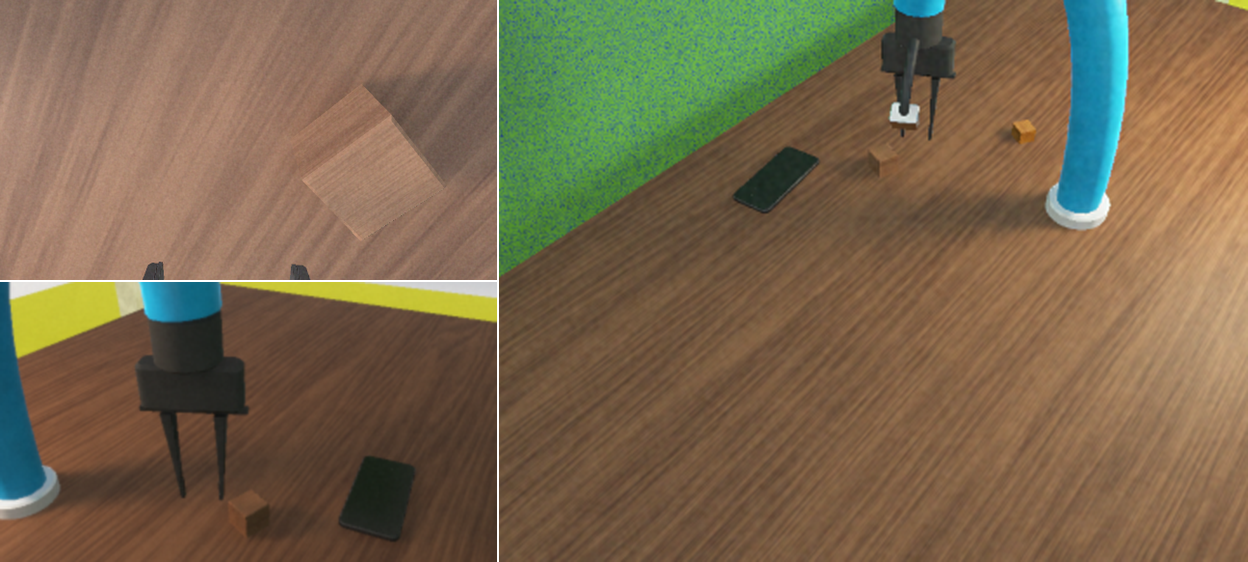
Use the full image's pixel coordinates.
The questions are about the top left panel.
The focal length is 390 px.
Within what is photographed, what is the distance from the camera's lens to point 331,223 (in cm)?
18.0

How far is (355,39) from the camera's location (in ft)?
0.477

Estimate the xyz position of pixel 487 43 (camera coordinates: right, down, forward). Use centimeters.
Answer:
(8.7, -3.5, 14.7)

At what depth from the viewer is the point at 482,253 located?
7.45 inches

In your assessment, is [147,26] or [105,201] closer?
[147,26]

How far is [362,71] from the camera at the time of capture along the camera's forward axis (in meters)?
0.150

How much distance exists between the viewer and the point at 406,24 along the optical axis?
0.472 feet

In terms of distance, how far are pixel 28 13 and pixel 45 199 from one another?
0.080 m

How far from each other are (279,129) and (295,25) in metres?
0.040

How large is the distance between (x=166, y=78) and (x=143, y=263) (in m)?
0.094

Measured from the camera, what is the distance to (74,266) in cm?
18.8

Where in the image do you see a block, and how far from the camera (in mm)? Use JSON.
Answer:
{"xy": [363, 164], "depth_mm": 128}

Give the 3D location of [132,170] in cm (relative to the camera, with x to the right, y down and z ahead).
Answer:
(-5.0, 1.3, 16.6)

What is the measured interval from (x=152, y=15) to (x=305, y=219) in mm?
108

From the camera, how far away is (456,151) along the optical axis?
0.166 meters

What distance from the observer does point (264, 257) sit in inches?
7.38
